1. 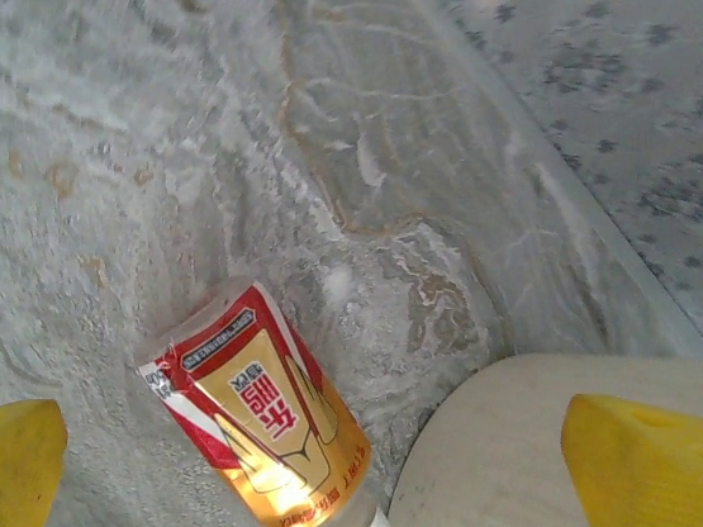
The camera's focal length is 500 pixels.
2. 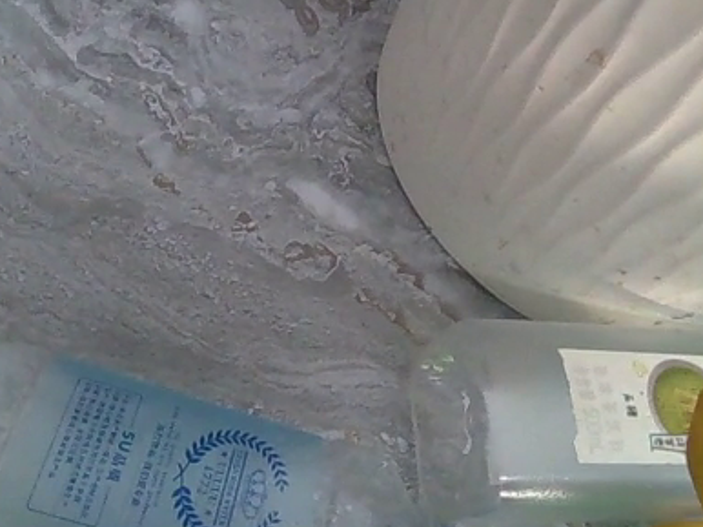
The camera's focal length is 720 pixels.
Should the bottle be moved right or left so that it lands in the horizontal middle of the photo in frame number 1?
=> right
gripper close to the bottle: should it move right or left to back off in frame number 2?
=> left
